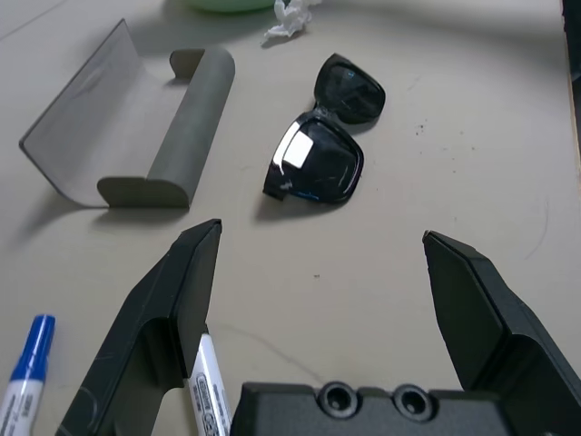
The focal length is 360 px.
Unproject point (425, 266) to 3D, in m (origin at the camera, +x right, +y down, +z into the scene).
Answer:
(0.074, 0.025, 0.193)

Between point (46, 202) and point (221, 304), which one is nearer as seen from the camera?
point (221, 304)

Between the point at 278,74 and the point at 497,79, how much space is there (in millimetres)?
182

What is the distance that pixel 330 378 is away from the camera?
0.532 feet

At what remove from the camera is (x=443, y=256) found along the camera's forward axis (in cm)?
11.0

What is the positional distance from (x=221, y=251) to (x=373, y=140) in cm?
13.4

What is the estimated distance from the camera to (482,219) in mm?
208

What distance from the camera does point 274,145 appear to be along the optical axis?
0.265 m

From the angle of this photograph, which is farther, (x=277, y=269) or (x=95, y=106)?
(x=95, y=106)

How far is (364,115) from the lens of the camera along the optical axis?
0.846ft

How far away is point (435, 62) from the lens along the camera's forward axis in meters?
0.305

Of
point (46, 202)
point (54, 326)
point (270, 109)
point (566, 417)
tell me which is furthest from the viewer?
point (270, 109)

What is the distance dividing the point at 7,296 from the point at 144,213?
0.286 feet

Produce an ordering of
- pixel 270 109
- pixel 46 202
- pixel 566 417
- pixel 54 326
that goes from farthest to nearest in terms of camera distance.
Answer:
pixel 270 109, pixel 46 202, pixel 54 326, pixel 566 417

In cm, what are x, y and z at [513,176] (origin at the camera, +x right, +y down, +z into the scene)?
(14.1, -2.8, 22.3)

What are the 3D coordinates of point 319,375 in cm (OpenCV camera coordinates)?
(1.3, 7.1, 16.3)

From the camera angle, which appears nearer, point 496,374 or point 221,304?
point 496,374

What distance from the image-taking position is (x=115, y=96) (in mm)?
284

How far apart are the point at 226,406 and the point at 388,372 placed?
7.3 centimetres

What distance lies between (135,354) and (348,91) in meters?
0.235

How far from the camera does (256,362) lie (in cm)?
16.9

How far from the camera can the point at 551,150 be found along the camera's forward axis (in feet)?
0.750

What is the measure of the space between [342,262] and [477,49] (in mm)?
246
